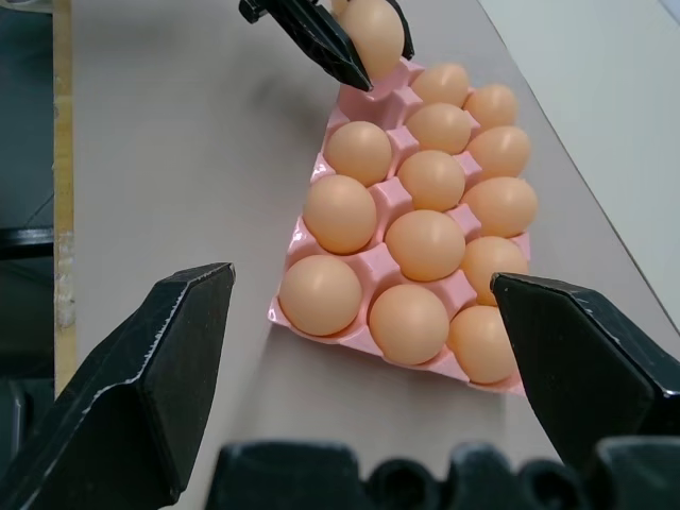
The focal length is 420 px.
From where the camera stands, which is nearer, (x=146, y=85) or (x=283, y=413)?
(x=283, y=413)

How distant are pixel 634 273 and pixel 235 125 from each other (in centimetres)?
30.8

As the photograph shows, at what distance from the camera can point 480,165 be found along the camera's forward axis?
0.276 m

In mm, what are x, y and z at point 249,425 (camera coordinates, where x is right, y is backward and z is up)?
(-40, -191, -78)

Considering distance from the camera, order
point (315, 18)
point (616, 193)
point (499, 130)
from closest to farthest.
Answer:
point (315, 18)
point (499, 130)
point (616, 193)

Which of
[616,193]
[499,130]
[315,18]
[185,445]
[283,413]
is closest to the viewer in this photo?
[185,445]

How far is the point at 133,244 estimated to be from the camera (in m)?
0.219

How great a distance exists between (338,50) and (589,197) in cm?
24.0

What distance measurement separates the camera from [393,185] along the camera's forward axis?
0.241 metres

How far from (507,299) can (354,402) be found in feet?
0.440

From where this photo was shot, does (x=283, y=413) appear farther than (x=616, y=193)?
No

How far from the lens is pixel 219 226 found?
23.8cm

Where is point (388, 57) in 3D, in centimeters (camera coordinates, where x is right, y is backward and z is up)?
(3.1, -25.2, 11.8)

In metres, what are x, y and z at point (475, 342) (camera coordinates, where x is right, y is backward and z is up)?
(0.068, -0.204, -0.043)

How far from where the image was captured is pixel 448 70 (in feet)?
0.981

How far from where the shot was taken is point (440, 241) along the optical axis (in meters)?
0.215

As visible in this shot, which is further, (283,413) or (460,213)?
(460,213)

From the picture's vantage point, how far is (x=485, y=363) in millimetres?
203

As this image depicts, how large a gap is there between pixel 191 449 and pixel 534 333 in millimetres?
69

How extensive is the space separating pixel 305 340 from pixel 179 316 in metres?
0.156

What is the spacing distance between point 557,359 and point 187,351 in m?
0.067

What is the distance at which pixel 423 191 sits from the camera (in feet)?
0.782

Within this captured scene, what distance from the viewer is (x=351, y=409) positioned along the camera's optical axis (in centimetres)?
20.8
